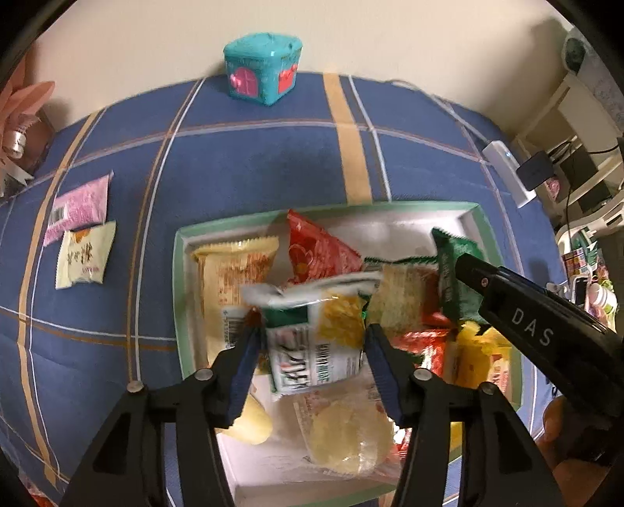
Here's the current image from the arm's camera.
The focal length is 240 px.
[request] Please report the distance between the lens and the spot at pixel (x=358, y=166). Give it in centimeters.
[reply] Approx. 23.2 cm
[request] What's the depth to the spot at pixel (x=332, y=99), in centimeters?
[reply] Approx. 26.9 cm
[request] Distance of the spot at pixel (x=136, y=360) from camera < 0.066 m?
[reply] No
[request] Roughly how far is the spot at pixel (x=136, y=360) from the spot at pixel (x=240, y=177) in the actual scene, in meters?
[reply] Approx. 0.191 m
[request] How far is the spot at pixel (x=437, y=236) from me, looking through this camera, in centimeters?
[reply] Approx. 17.2 cm
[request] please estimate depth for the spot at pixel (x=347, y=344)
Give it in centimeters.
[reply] Approx. 10.7 cm
